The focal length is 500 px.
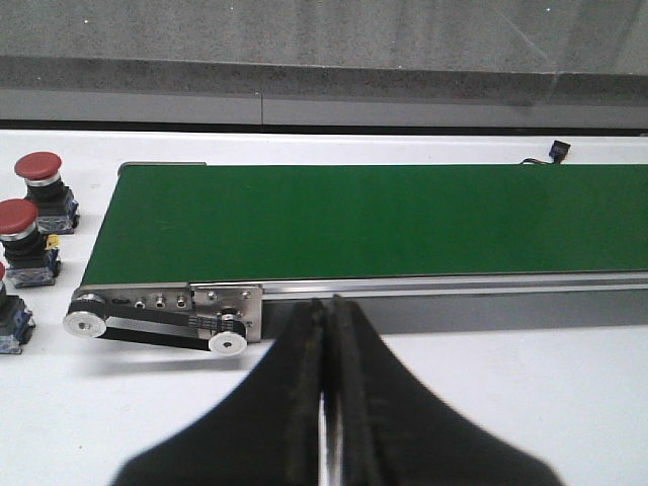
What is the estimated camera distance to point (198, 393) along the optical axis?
1.214 ft

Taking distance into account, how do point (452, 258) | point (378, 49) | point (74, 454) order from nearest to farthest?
1. point (74, 454)
2. point (452, 258)
3. point (378, 49)

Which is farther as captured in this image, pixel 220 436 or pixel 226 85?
pixel 226 85

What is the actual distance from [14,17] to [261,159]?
1.205 ft

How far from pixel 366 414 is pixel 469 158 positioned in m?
0.609

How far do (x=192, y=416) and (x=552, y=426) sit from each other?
26.3cm

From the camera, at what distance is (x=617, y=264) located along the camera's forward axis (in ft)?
1.327

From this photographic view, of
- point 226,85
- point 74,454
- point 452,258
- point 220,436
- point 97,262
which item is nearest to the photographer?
point 220,436

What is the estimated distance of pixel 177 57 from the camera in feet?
1.907

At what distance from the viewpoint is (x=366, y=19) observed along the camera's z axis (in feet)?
2.390

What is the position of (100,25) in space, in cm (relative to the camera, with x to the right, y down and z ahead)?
(-28.4, -24.7, 63.5)

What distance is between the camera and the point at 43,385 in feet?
1.201

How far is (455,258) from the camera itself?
0.398 metres

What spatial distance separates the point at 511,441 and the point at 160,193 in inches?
13.41

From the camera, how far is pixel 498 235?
423 millimetres

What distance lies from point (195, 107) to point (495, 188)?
1.226ft

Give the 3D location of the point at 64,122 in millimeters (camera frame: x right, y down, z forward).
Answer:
(-325, -123, 624)

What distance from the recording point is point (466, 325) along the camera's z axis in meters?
0.438

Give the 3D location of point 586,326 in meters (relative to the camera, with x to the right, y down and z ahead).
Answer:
(0.232, 0.094, 0.444)

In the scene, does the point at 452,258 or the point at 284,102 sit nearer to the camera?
the point at 452,258

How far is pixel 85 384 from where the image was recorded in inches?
14.53

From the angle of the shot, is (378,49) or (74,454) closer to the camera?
(74,454)

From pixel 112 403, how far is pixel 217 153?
32.8 cm
